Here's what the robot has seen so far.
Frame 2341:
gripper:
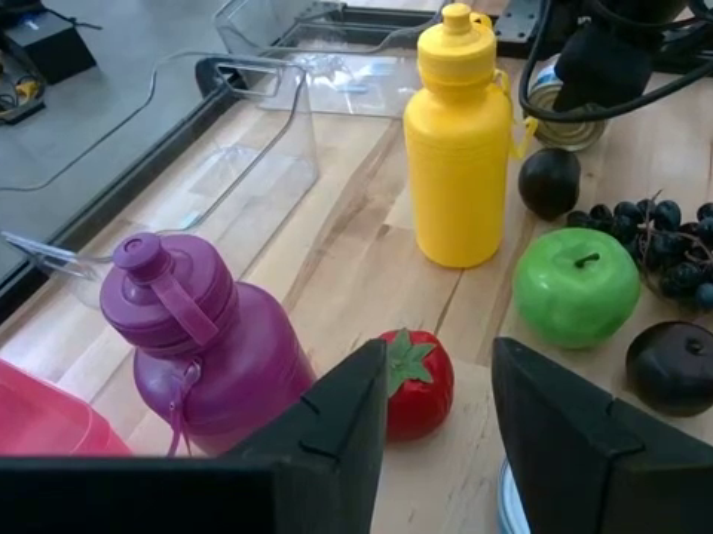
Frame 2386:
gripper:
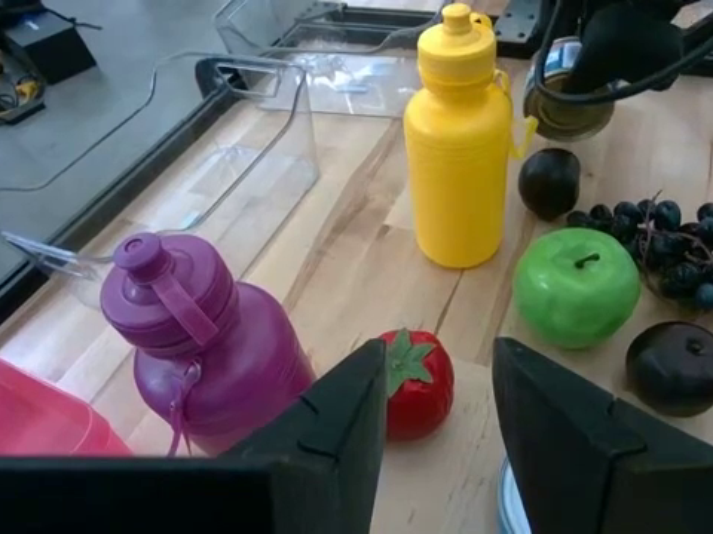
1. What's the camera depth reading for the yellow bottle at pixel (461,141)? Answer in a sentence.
The distance from the camera to the yellow bottle at pixel (461,141) is 301mm.
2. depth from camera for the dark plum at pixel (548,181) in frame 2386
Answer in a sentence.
In camera coordinates, the dark plum at pixel (548,181) in frame 2386 has a depth of 387mm.
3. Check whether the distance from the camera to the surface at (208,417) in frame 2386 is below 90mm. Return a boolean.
False
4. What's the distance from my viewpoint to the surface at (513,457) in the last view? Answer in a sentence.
The range from the camera to the surface at (513,457) in the last view is 90mm.
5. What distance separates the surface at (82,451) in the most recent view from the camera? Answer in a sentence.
The estimated depth of the surface at (82,451) in the most recent view from the camera is 279mm.
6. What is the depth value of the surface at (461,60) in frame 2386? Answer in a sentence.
In camera coordinates, the surface at (461,60) in frame 2386 has a depth of 272mm.
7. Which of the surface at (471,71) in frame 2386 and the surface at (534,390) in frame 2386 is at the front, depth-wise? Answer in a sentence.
Depth-wise, of the surface at (471,71) in frame 2386 and the surface at (534,390) in frame 2386, the nearer is the surface at (534,390) in frame 2386.
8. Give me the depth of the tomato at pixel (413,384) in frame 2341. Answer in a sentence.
From the lens, the tomato at pixel (413,384) in frame 2341 is about 271mm away.
